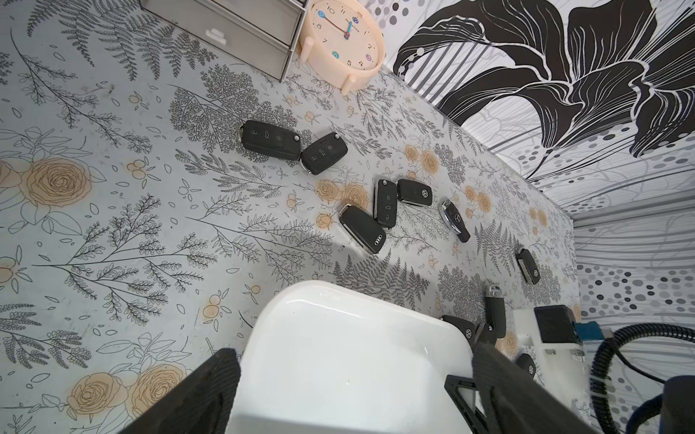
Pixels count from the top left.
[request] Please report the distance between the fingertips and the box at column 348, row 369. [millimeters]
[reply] Roughly 207mm.
